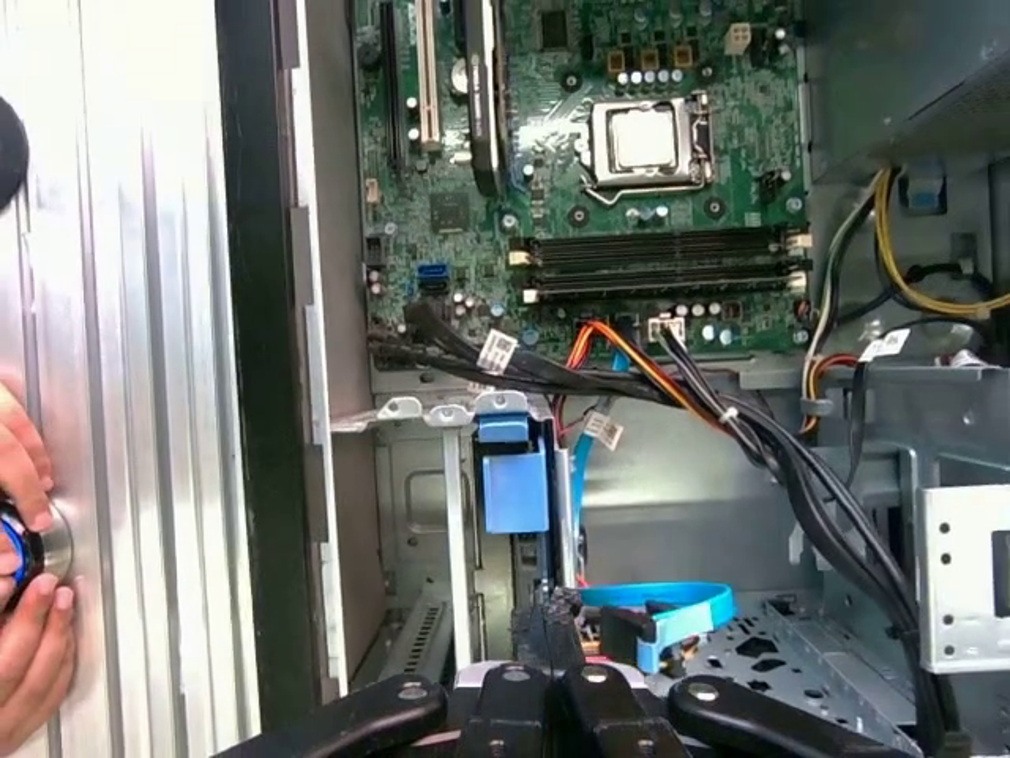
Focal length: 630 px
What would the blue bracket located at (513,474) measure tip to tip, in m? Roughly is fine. About 0.04 m.
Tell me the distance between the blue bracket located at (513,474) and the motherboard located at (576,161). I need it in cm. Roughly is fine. Straight line: 21 cm.
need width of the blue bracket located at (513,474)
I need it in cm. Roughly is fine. 2 cm, roughly.
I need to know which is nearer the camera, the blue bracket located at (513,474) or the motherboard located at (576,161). The blue bracket, it seems.
